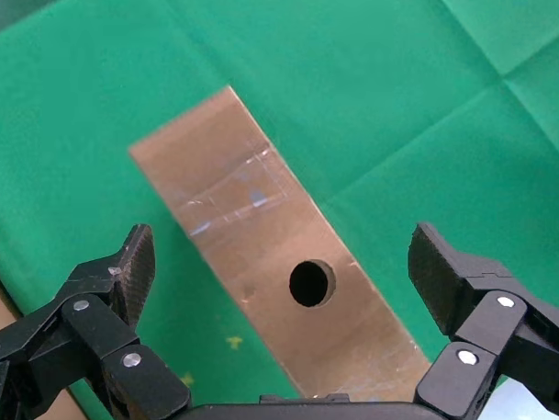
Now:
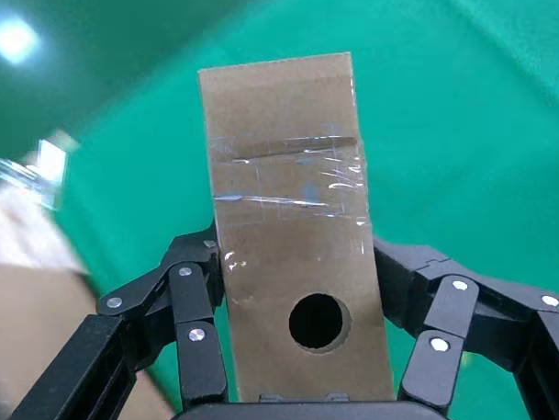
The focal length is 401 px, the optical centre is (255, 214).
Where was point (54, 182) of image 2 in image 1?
out of view
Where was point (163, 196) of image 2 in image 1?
[62, 134]
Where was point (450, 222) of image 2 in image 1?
[381, 191]
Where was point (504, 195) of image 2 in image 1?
[438, 166]
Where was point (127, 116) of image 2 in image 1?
[20, 33]
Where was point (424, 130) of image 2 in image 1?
[365, 88]
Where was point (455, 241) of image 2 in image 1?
[385, 210]
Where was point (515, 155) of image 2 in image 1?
[453, 126]
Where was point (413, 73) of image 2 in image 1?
[359, 24]
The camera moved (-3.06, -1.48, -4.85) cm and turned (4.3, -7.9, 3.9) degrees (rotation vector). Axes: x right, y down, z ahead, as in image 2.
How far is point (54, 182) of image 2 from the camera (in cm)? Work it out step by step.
In image 1: out of view, so can't triangulate
Depth by eye ≈ 45.8 cm
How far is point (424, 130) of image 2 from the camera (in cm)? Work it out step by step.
In image 1: (365, 88)
Lens distortion: small
With the camera's turn undone = (365, 88) rotated by (-4.3, 7.9, -3.9) degrees = (416, 106)
Shift in y = 106 - 130 = -24 px
Pixels from centre = 106 - 214 = -108 px
Depth = (focal length * move down - pixels from centre * move ahead) / shift = (401 * (-1.48) - (-108) * (-4.85)) / (-24) = (-593.48 - 523.8) / (-24) = -1117.28 / (-24) = 46.6 cm
